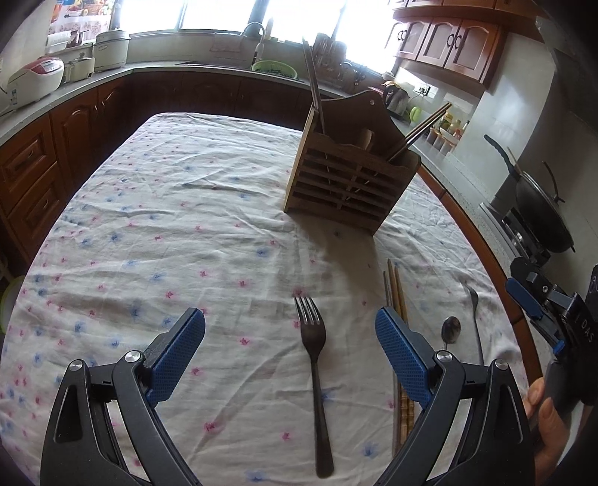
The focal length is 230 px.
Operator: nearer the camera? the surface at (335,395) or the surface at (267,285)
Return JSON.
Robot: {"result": "surface at (335,395)"}
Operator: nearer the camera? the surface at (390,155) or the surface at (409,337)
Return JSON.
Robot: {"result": "surface at (409,337)"}
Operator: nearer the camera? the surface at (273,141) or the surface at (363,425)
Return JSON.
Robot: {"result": "surface at (363,425)"}
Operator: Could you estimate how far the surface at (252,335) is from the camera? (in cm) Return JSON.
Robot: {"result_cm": 18.4}
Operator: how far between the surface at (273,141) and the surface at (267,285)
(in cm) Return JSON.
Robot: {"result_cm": 35.0}
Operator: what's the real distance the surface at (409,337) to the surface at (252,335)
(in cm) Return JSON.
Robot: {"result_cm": 13.4}
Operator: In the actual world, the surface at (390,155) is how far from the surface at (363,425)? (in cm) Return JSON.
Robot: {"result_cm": 31.9}
